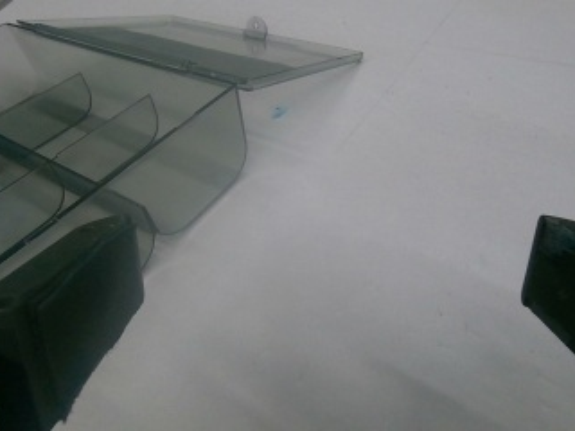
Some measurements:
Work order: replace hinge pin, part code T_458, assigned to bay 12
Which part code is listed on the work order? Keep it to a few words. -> Part code T_458
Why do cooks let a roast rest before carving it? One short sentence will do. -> Resting helps the meat hold on to its juices when it is cut.
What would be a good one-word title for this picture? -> Compartments
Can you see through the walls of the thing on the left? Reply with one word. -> Yes
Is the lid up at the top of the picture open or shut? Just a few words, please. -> It's open
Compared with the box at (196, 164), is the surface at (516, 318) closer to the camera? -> Yes.
